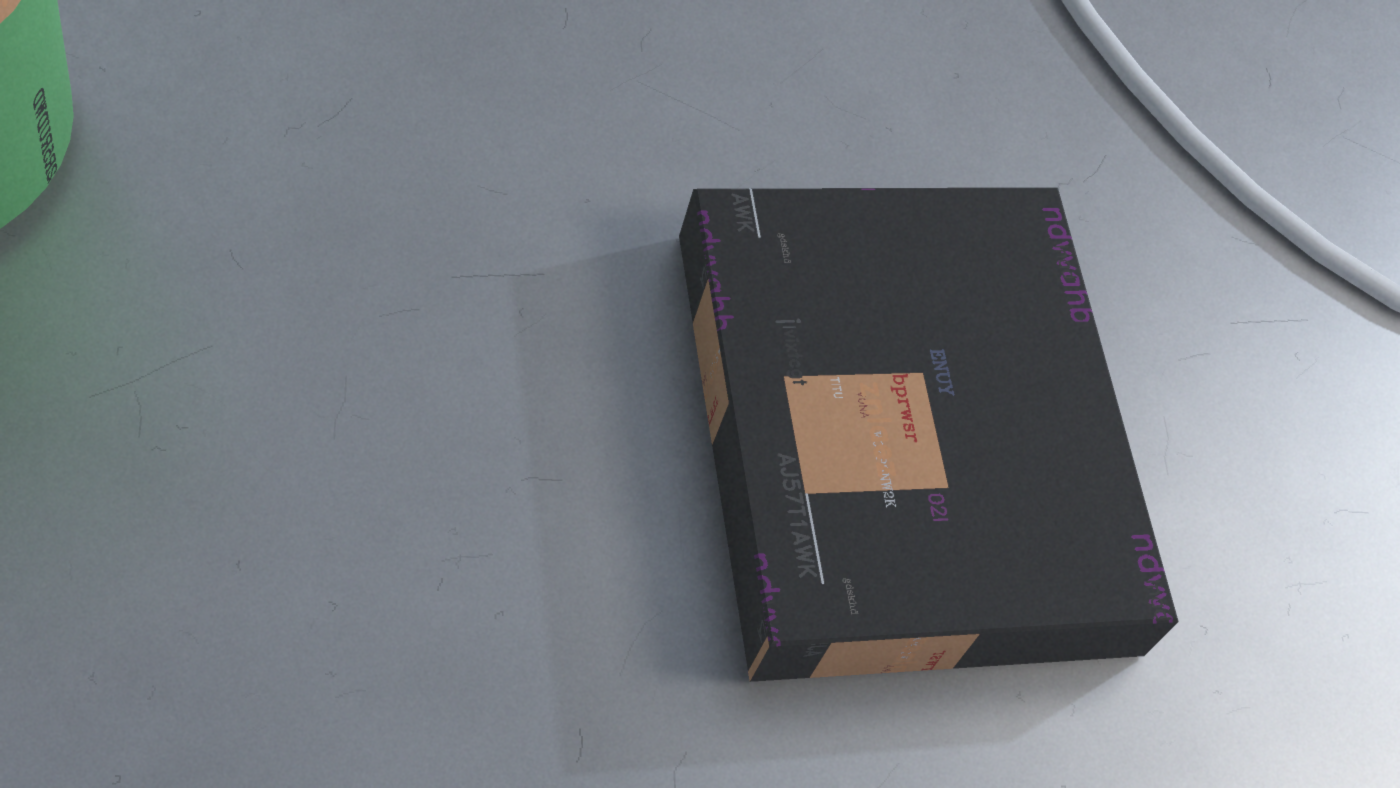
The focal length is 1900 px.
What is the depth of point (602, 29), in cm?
50.9
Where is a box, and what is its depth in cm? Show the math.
Pixel: (915, 433)
Opposite edges: (890, 188), (966, 667)
Span in the image = √((966 - 890)² + (667 - 188)²) = 485 px
True span ≈ 12.1 cm
Depth = focal length × true span / span in the image = 1900 × 12.1 / 485 = 47.4 cm
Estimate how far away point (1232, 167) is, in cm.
51.7
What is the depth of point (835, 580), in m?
0.414
